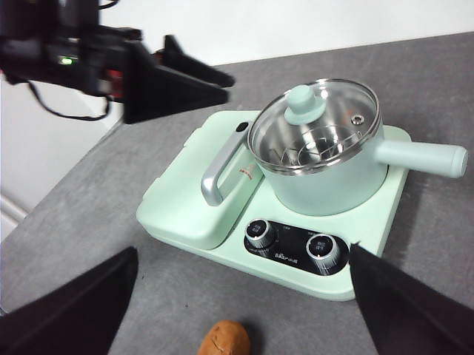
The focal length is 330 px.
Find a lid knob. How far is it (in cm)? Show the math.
Location: (306, 107)
Opposite edges: (305, 85), (305, 123)
Apparent size = 123 - 85 = 38 px
Physical size: about 4.2 cm
Distance from the camera = focal length * physical size / apparent size = 330 * 4.2 / 38 = 36.5 cm
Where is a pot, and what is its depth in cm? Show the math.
Location: (318, 146)
Opposite edges: (336, 79), (371, 195)
Apparent size = sqrt((371 - 336)^2 + (195 - 79)^2) = 121 px
Physical size: about 15.2 cm
Distance from the camera = focal length * physical size / apparent size = 330 * 15.2 / 121 = 41.5 cm
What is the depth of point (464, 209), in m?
0.40
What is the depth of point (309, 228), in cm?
40.8
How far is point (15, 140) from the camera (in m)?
1.31
